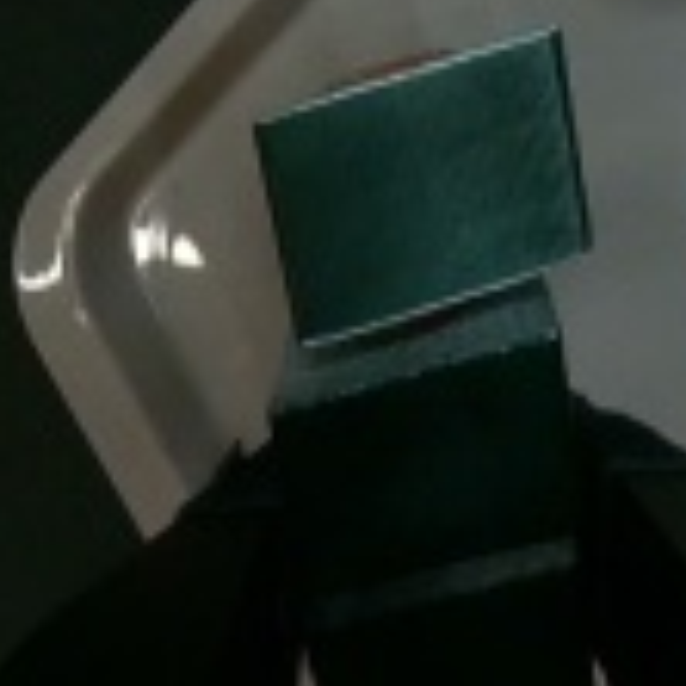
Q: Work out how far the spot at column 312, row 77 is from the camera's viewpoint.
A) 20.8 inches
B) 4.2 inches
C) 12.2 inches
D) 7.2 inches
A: D)
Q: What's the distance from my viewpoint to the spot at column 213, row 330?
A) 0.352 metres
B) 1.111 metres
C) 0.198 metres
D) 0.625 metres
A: C)
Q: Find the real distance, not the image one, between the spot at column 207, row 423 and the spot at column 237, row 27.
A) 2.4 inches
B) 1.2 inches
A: A)
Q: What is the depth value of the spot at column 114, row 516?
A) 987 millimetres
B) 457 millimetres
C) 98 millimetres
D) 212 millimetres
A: D)
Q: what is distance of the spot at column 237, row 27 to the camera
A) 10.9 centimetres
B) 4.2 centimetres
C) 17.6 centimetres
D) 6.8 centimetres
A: C)
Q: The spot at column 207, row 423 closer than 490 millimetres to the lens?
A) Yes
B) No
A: A)
